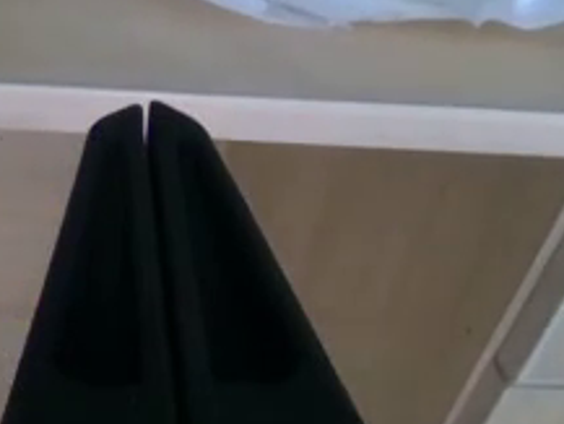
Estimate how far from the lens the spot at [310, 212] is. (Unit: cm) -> 61.8 cm, roughly.
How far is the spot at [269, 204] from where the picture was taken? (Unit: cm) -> Depth: 68.4 cm.
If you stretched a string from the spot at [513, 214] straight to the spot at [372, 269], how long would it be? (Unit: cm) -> About 13.4 cm, straight-line.
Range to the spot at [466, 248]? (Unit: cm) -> It's about 45.4 cm away.
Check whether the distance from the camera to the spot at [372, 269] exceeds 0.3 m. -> Yes.
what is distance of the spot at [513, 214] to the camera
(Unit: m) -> I'd say 0.419 m.
